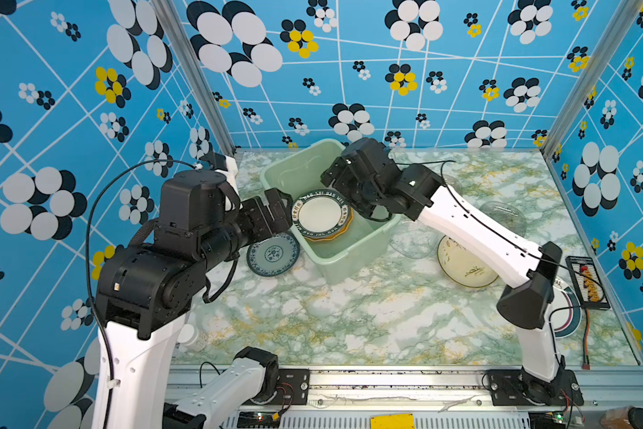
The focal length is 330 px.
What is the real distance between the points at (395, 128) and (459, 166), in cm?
26.8
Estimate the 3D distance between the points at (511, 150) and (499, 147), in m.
0.043
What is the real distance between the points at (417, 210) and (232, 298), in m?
0.630
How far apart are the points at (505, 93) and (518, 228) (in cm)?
43.6
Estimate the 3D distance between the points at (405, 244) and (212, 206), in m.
0.690
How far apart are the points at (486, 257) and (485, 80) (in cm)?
73.2
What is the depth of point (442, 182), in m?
0.528
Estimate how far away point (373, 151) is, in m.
0.548
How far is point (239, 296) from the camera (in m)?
0.891
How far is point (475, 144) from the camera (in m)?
1.254
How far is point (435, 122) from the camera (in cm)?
118.3
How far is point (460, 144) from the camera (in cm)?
125.0
